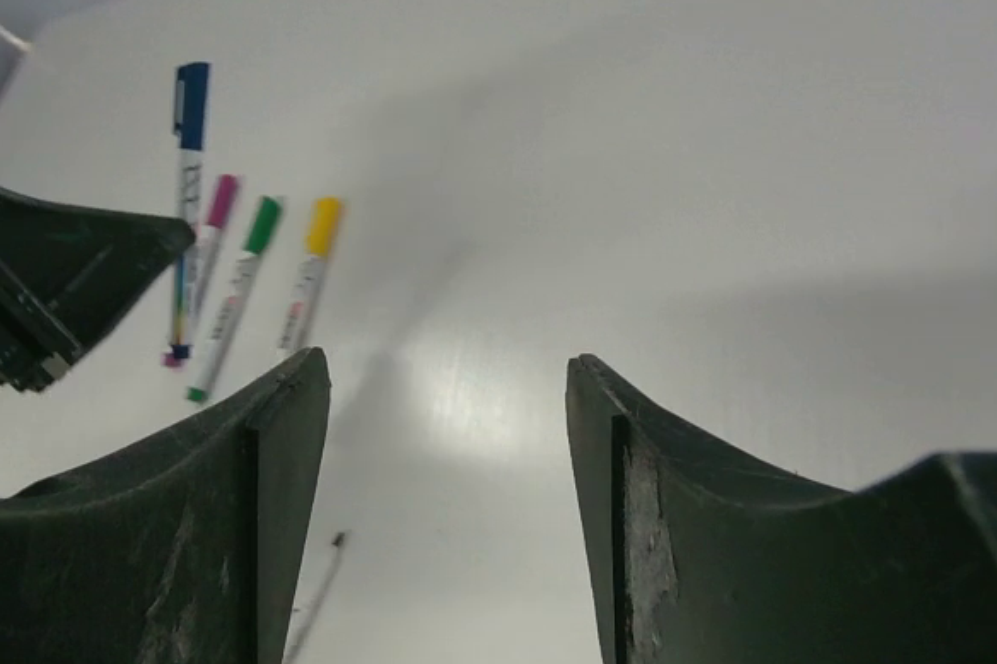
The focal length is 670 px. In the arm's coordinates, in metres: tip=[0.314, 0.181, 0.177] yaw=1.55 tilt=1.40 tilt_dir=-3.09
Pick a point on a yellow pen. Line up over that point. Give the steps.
Yellow pen: pixel (326, 209)
Going straight down, the gripper lands at: (632, 499)
Error right in the picture ≈ -0.167 m
Error up in the picture ≈ 0.188 m
Picture right, in the arm's axes = (cos(yaw), sin(yaw)) = (cos(1.55), sin(1.55)) = (0.021, 1.000)
Picture up, in the arm's axes = (-sin(yaw), cos(yaw)) = (-1.000, 0.021)
Move = error right × picture right + error up × picture up = -0.167 × (0.021, 1.000) + 0.188 × (-1.000, 0.021) = (-0.192, -0.163) m
Goal = tip + move = (0.314, 0.181) + (-0.192, -0.163) = (0.122, 0.018) m
Length of the move = √((-0.192)² + (-0.163)²) = 0.252 m
Already lined up (within 0.02 m)? 0.252 ≥ 0.02, so no
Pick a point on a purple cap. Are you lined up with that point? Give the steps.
Purple cap: pixel (227, 183)
Going straight down, the gripper lands at: (632, 499)
Error right in the picture ≈ -0.257 m
Error up in the picture ≈ 0.235 m
Picture right, in the arm's axes = (cos(yaw), sin(yaw)) = (cos(1.55), sin(1.55)) = (0.021, 1.000)
Picture up, in the arm's axes = (-sin(yaw), cos(yaw)) = (-1.000, 0.021)
Move = error right × picture right + error up × picture up = -0.257 × (0.021, 1.000) + 0.235 × (-1.000, 0.021) = (-0.240, -0.252) m
Goal = tip + move = (0.314, 0.181) + (-0.240, -0.252) = (0.074, -0.071) m
Length of the move = √((-0.240)² + (-0.252)²) = 0.348 m
Lined up (within 0.02 m)? 0.348 ≥ 0.02, so no
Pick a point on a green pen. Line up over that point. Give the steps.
Green pen: pixel (268, 212)
Going straight down, the gripper lands at: (632, 499)
Error right in the picture ≈ -0.214 m
Error up in the picture ≈ 0.199 m
Picture right, in the arm's axes = (cos(yaw), sin(yaw)) = (cos(1.55), sin(1.55)) = (0.021, 1.000)
Picture up, in the arm's axes = (-sin(yaw), cos(yaw)) = (-1.000, 0.021)
Move = error right × picture right + error up × picture up = -0.214 × (0.021, 1.000) + 0.199 × (-1.000, 0.021) = (-0.203, -0.210) m
Goal = tip + move = (0.314, 0.181) + (-0.203, -0.210) = (0.111, -0.029) m
Length of the move = √((-0.203)² + (-0.210)²) = 0.292 m
Already lined up (within 0.02 m)? 0.292 ≥ 0.02, so no
